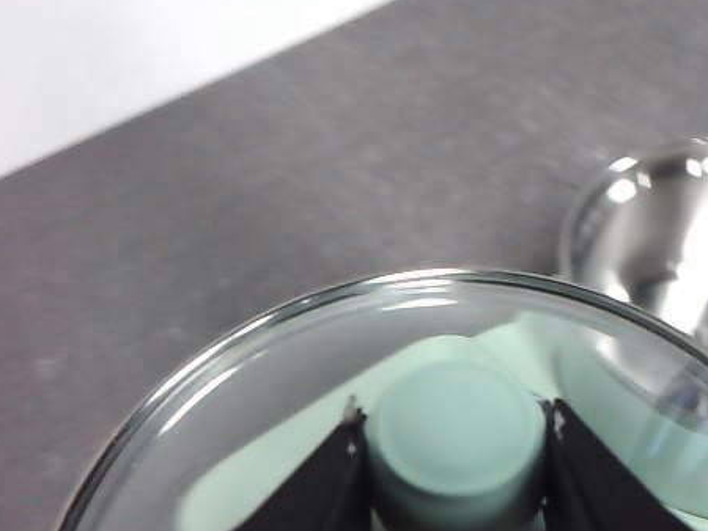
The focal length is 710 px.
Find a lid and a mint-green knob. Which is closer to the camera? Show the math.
Lid: at (233, 421), depth ≈ 16.8 cm
Mint-green knob: at (453, 431), depth ≈ 11.1 cm
Comparison: 11.1 < 16.8
Answer: mint-green knob
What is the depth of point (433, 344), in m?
0.183
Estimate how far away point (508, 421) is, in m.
0.112
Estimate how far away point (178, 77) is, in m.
0.609
